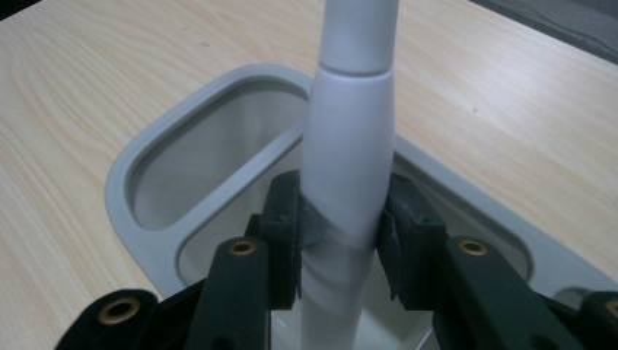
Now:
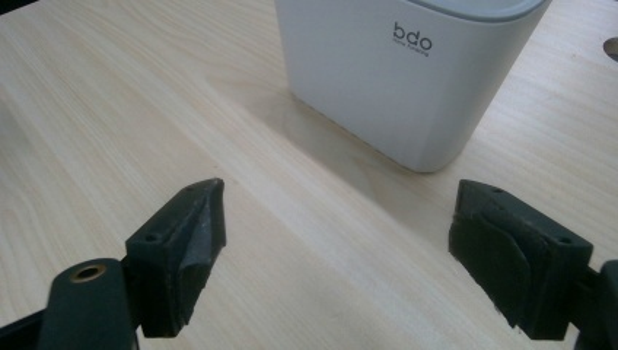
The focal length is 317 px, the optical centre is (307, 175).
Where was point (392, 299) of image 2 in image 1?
out of view
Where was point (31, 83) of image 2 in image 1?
out of view
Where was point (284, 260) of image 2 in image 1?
out of view
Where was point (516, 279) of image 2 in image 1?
on the gripper
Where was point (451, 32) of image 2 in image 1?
out of view
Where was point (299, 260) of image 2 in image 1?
out of view
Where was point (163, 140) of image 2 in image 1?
out of view
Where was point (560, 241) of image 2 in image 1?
on the gripper
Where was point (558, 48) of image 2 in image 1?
[597, 185]
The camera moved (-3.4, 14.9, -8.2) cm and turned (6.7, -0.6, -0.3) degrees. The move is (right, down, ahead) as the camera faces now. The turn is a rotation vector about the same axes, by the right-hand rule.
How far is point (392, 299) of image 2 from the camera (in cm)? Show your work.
In image 1: out of view, so can't triangulate
Estimated depth ~ 17.6 cm
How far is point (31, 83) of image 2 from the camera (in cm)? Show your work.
In image 1: out of view, so can't triangulate
Estimated depth ~ 29.1 cm
